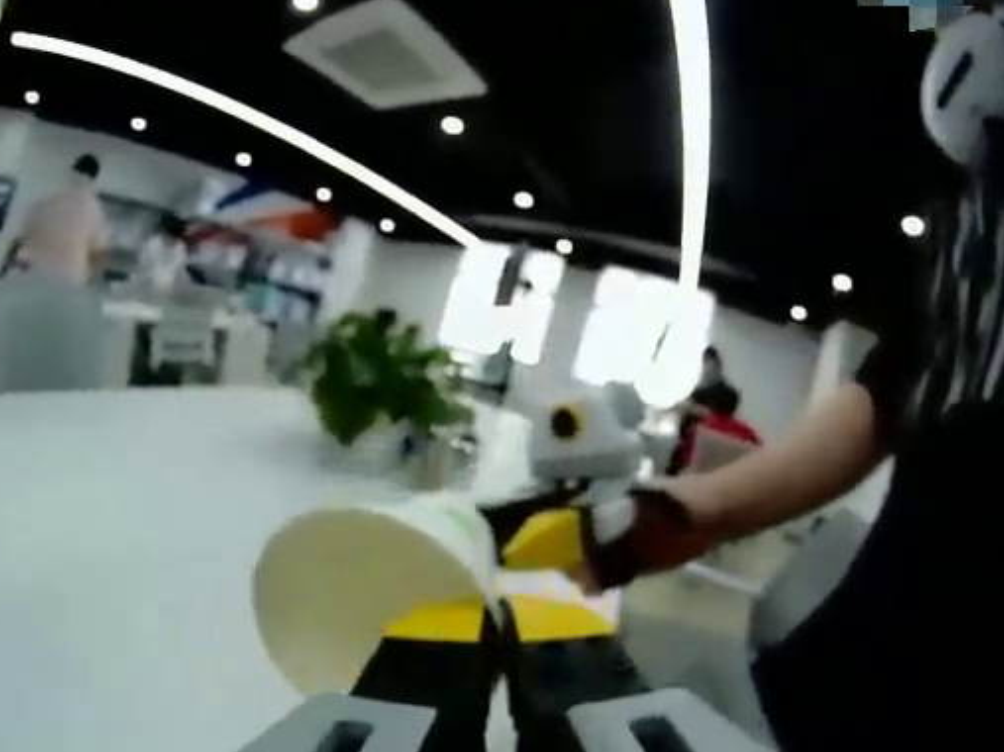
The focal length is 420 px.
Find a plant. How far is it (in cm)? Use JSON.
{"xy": [371, 369], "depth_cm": 75.5}
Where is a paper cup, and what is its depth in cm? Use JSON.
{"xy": [339, 572], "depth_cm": 10.1}
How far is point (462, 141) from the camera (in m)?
3.41
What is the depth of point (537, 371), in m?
5.61
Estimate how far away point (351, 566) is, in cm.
10.1
